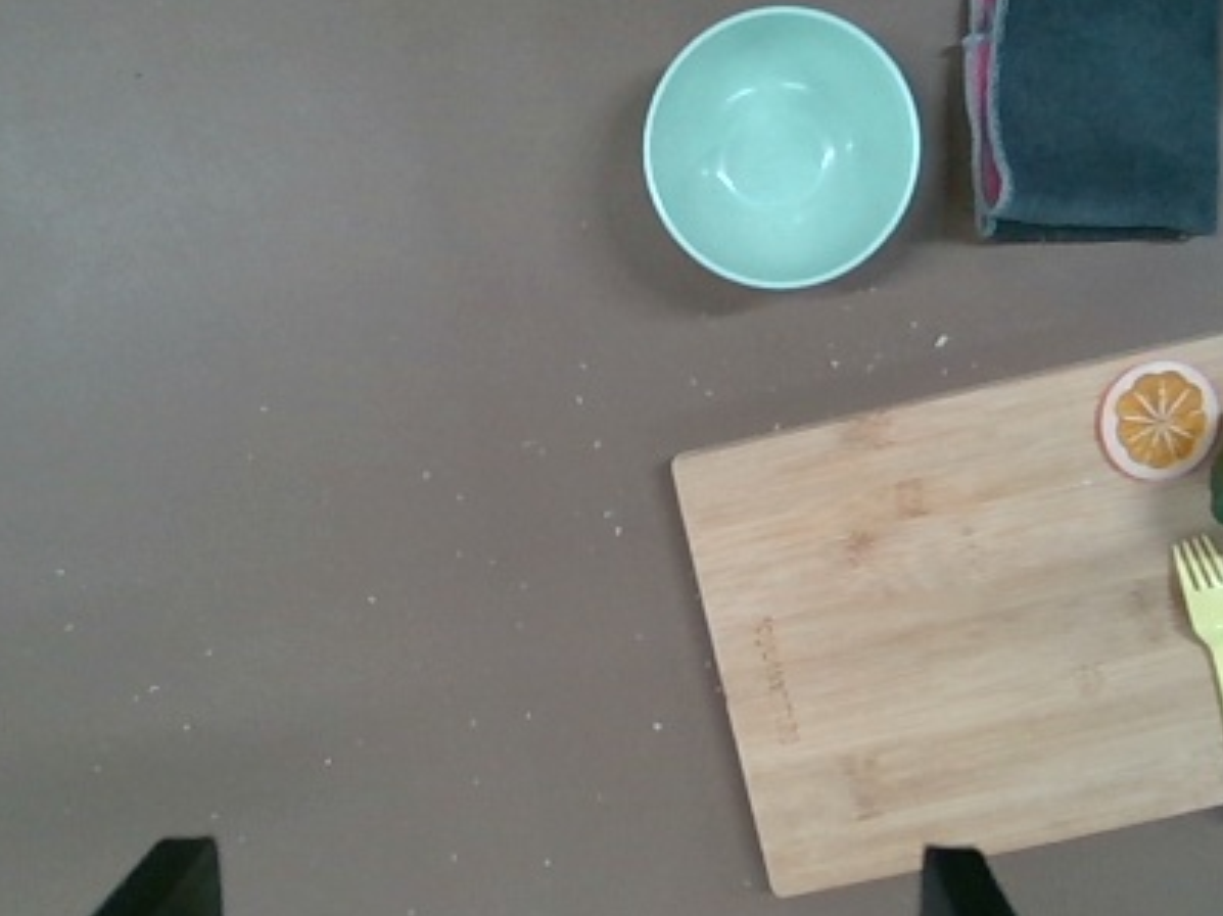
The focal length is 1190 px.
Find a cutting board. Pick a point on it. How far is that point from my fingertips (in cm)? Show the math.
Where the fingertips would meet: pixel (582, 875), depth ≈ 16.4 cm
Cutting board: pixel (963, 660), depth ≈ 59.2 cm
Ahead = object depth - fingertip depth = 59.2 - 16.4 = 42.8 cm
Right of the fingertips ≈ 16.2 cm
Down from the fingertips ≈ 4.9 cm
Distance = √(ahead² + right² + down²) = √(42.8² + 16.2² + 4.9²) = 46.0 cm
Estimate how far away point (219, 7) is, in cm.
56.6
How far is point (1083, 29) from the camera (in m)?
0.539
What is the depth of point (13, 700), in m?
0.621
